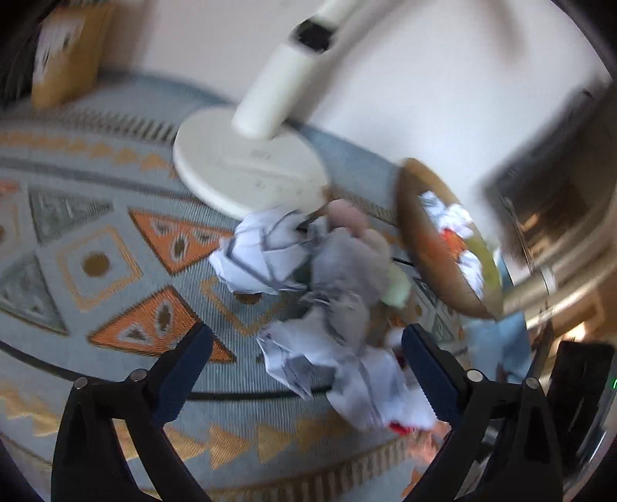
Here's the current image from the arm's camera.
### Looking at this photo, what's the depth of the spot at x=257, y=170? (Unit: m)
0.190 m.

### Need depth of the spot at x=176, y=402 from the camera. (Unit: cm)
6.3 cm.

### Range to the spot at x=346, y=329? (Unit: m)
0.128 m.

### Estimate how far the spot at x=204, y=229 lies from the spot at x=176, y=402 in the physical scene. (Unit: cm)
11.7 cm.

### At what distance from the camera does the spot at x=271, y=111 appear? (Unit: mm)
181 mm.

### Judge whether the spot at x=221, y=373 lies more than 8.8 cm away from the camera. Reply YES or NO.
YES.

